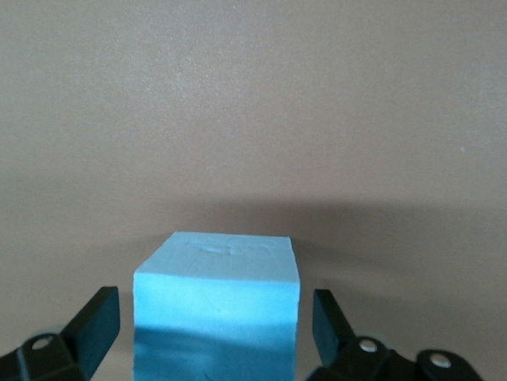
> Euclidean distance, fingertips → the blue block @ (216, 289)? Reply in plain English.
Right now, the blue block @ (216, 289) is 48 millimeters from the gripper tips.
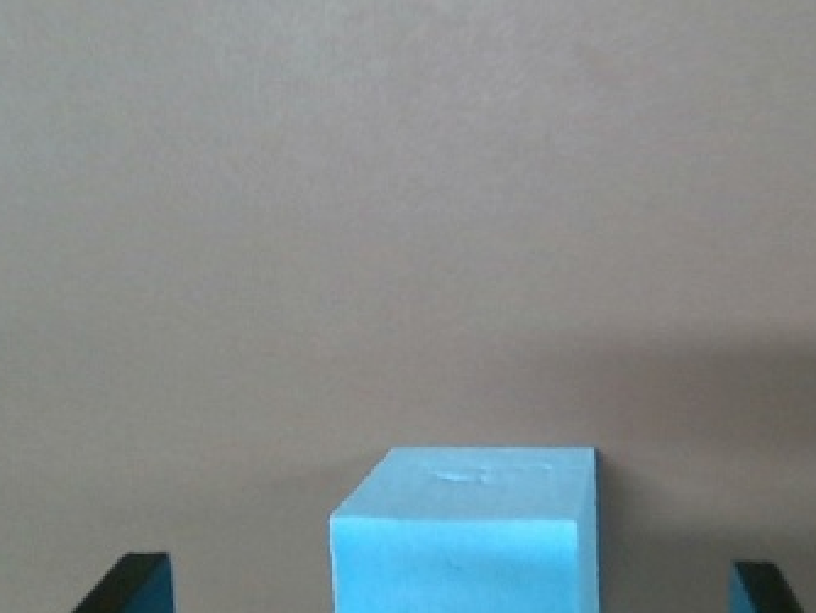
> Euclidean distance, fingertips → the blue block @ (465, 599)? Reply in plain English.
Right now, the blue block @ (465, 599) is 54 millimeters from the gripper tips.
